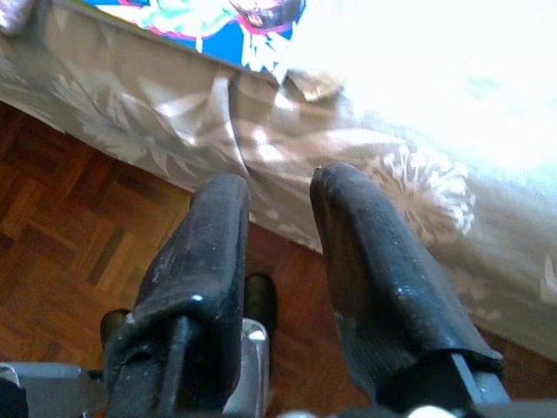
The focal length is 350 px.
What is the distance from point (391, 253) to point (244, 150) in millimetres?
262

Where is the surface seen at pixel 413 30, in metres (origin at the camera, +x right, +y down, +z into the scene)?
(0.113, -0.142, 0.279)

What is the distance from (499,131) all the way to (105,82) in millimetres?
340

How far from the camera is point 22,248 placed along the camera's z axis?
2.565ft

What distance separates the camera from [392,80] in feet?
0.91

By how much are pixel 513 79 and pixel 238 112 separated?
221mm

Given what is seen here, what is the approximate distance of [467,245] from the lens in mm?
280

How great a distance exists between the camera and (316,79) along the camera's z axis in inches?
10.95

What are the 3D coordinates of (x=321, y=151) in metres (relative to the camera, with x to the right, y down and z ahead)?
(0.039, -0.046, 0.293)

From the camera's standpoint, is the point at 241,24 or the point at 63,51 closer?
the point at 241,24

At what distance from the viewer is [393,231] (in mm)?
65

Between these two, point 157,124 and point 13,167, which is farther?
point 13,167

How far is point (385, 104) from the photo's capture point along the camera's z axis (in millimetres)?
274

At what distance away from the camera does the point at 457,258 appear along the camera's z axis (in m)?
0.29

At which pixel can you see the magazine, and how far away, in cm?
[201, 22], 28.1 cm

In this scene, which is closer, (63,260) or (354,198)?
(354,198)

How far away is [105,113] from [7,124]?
0.68m

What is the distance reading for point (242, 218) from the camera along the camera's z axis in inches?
2.86
